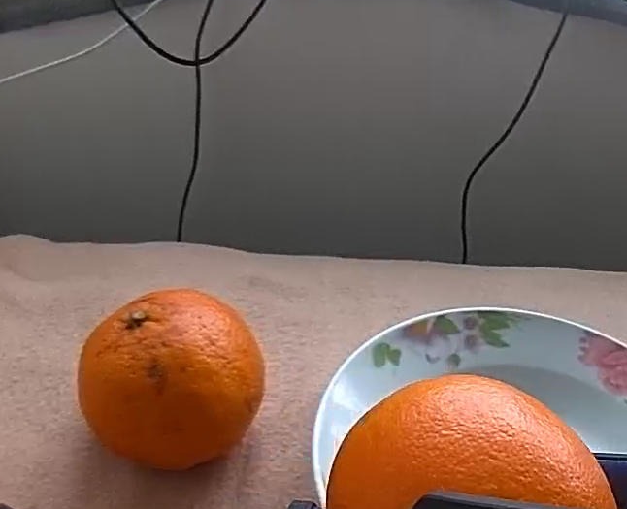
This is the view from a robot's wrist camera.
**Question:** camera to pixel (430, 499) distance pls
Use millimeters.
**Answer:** 86 mm.

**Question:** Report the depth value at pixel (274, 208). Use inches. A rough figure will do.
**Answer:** 19 in.

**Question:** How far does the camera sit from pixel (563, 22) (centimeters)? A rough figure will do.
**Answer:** 42 cm.

